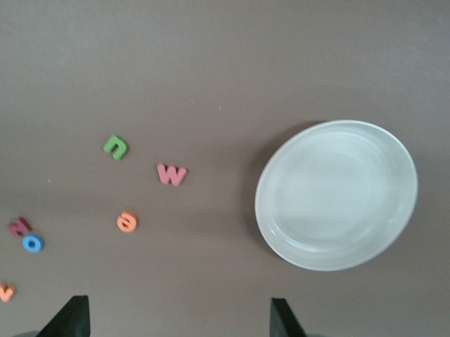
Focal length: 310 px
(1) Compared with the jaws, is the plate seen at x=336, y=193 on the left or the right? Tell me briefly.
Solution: The plate? right.
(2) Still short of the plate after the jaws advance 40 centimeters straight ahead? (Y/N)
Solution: N
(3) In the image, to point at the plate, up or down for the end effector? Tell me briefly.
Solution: Up, in the image.
